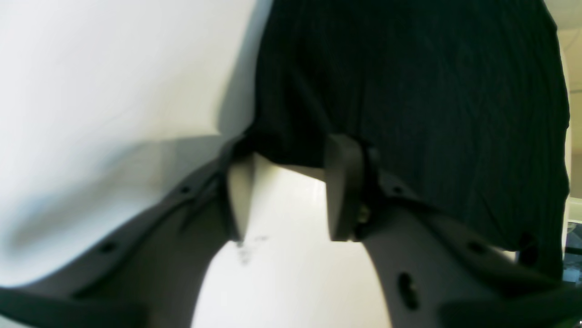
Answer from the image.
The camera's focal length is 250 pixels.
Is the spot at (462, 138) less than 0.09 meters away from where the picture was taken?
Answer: No
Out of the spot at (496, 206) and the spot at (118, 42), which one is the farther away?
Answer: The spot at (496, 206)
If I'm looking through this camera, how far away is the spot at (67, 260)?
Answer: 0.080 meters
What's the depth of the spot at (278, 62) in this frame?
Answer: 0.113 meters
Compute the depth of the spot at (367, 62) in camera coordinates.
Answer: 0.148 meters
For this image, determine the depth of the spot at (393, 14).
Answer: 0.158 meters
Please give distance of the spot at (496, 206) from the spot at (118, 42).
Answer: 0.293 meters
